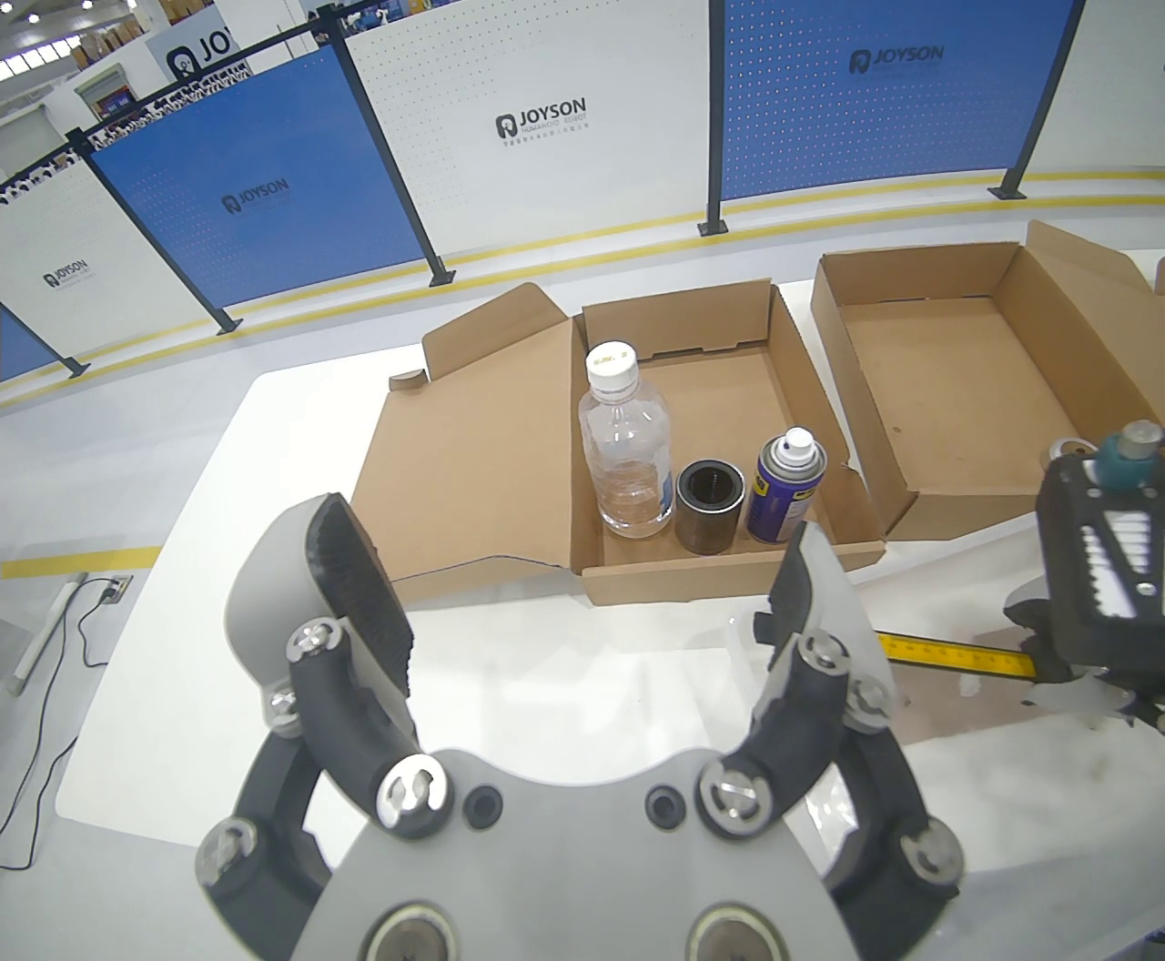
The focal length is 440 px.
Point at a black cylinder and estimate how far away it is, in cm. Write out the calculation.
Location: (709, 505)
Edges: (675, 506), (741, 509)
Apparent span = √((741 − 675)² + (509 − 506)²) = 66 px
Physical span ≈ 4.7 cm
Depth = focal length × physical span / apparent span = 440 × 4.7 / 66 = 31.3 cm
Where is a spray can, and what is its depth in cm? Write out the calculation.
Location: (787, 488)
Edges: (754, 475), (814, 495)
Apparent span = √((814 − 754)² + (495 − 475)²) = 63 px
Physical span ≈ 4.2 cm
Depth = focal length × physical span / apparent span = 440 × 4.2 / 63 = 29.3 cm
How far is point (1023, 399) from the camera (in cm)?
39.1
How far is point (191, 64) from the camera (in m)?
1.61
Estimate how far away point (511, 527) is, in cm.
36.1
